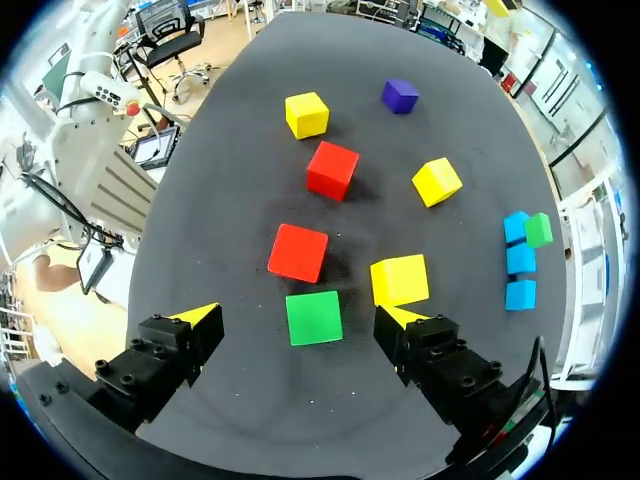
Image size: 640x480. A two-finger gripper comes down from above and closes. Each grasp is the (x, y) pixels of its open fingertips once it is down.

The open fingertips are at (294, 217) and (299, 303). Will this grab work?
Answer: No

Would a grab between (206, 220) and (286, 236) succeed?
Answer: No

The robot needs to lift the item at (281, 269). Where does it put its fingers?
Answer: [[263, 249], [335, 268]]

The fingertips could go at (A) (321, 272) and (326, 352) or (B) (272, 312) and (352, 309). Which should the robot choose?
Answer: B

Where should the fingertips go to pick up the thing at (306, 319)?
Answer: [[273, 318], [350, 309]]

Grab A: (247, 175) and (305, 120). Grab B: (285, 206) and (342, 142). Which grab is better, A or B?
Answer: B

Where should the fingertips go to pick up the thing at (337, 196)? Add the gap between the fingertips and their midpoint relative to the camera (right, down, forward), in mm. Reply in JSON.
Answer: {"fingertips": [[300, 166], [361, 190]], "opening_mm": 52, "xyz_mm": [19, -44, 162]}

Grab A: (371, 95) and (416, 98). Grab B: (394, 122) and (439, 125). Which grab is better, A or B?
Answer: A

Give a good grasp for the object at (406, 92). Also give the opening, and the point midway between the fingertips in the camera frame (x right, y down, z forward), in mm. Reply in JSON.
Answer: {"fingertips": [[380, 104], [421, 106]], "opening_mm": 62, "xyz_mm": [111, -150, 195]}

